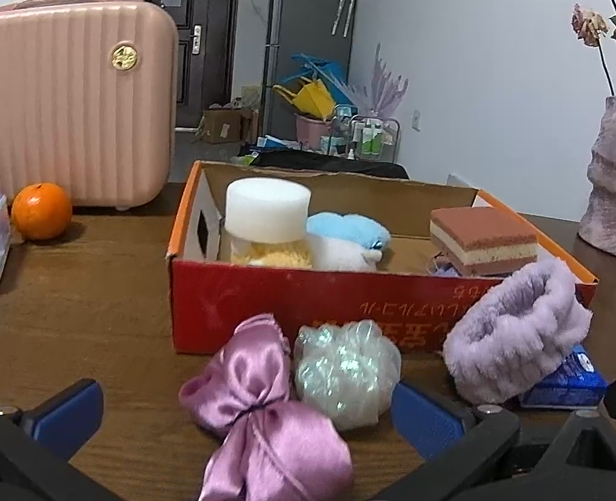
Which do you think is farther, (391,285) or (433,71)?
(433,71)

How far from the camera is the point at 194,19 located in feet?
13.20

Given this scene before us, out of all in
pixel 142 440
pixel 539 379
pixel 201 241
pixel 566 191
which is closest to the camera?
pixel 142 440

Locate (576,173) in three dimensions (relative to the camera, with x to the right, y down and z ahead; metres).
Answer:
(0.659, -0.190, 0.956)

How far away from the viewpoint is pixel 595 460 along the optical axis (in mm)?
79

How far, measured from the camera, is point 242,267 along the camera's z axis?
0.25 metres

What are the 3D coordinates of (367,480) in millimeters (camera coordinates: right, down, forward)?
(33, 116, 210)

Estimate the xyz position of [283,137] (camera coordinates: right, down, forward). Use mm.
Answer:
(-154, -760, 2986)

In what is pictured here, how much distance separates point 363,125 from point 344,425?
6.159 ft

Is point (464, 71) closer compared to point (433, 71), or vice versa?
point (464, 71)

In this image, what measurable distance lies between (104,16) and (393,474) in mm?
454

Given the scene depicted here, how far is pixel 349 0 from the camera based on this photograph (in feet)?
8.74

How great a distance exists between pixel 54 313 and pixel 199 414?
6.60 inches

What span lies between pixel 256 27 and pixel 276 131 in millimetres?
1886

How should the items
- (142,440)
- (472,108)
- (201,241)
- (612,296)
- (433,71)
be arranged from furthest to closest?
1. (433,71)
2. (472,108)
3. (612,296)
4. (201,241)
5. (142,440)

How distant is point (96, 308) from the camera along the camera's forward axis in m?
0.31

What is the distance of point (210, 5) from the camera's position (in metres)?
3.99

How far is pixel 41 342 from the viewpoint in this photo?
0.863 feet

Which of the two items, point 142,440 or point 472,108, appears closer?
point 142,440

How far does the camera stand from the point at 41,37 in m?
0.36

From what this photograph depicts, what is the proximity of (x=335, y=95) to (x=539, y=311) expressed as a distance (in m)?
2.42

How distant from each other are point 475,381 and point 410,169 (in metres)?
1.78

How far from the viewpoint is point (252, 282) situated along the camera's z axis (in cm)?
25.9
